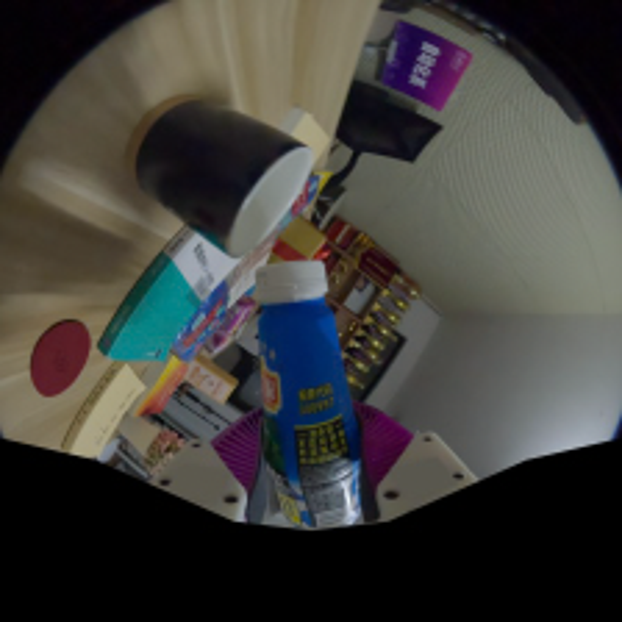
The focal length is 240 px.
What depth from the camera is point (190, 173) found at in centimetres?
10.4

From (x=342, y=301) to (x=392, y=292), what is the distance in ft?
2.396

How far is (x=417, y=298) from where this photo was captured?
3497mm

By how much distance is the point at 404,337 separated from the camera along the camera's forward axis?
349.6cm

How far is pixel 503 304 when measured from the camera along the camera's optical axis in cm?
207.4

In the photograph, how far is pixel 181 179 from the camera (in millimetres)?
106

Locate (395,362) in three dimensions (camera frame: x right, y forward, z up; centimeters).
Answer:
(126.8, 349.5, -80.4)

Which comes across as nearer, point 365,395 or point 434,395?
point 434,395

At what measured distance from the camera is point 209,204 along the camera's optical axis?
0.366 ft

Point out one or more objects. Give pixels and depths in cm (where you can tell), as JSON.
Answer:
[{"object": "purple box", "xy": [417, 56]}, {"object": "black cup", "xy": [223, 162], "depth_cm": 10.2}, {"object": "light wooden table", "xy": [112, 112]}, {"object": "teal box", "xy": [162, 301], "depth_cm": 25.9}, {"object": "red round disc", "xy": [62, 354]}, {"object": "white cap", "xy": [290, 281]}]

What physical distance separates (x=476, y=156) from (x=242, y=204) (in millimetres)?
1707

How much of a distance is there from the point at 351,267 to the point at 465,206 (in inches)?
71.94

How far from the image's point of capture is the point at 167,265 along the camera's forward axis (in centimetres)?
22.8

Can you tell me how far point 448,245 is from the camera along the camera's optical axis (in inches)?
82.85

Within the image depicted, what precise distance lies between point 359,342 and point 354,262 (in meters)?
1.070

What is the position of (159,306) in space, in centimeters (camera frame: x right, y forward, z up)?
(-19.0, 25.9, 0.3)

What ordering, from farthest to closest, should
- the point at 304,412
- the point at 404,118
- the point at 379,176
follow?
the point at 379,176, the point at 404,118, the point at 304,412

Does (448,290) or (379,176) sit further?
(448,290)
